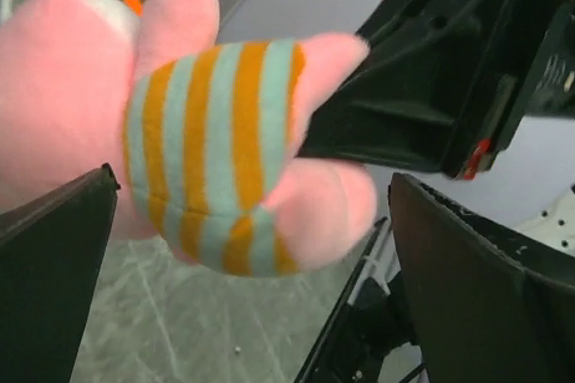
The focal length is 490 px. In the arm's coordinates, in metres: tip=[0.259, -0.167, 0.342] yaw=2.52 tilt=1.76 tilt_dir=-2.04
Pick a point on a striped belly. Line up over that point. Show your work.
Striped belly: at (207, 132)
Spot straight below the gripper: (234, 197)
Offset right in the picture ≈ -0.017 m
Offset up in the picture ≈ 0.011 m
Picture right, in the arm's axes = (cos(yaw), sin(yaw)) = (cos(2.52), sin(2.52)) = (-0.813, 0.582)
Picture up, in the arm's axes = (-sin(yaw), cos(yaw)) = (-0.582, -0.813)
Move = offset right × picture right + offset up × picture up = -0.017 × (-0.813, 0.582) + 0.011 × (-0.582, -0.813) = (0.007, -0.019) m
Target = tip + move = (0.259, -0.167) + (0.007, -0.019) = (0.266, -0.186) m
Distance to move = √(0.007² + (-0.019)²) = 0.02025 m
Lined up to begin with (within 0.02 m)? 0.02025 ≥ 0.02, so no
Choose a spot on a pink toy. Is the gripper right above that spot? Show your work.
Pink toy: at (52, 90)
Spot straight below the gripper: (234, 197)
Offset right in the picture ≈ -0.063 m
Offset up in the picture ≈ 0.033 m
Picture right, in the arm's axes = (cos(yaw), sin(yaw)) = (cos(2.52), sin(2.52)) = (-0.813, 0.582)
Picture up, in the arm's axes = (-sin(yaw), cos(yaw)) = (-0.582, -0.813)
Move = offset right × picture right + offset up × picture up = -0.063 × (-0.813, 0.582) + 0.033 × (-0.582, -0.813) = (0.032, -0.063) m
Target = tip + move = (0.259, -0.167) + (0.032, -0.063) = (0.291, -0.230) m
Distance to move = √(0.032² + (-0.063)²) = 0.071 m
Lined up (within 0.02 m)? 0.071 ≥ 0.02, so no
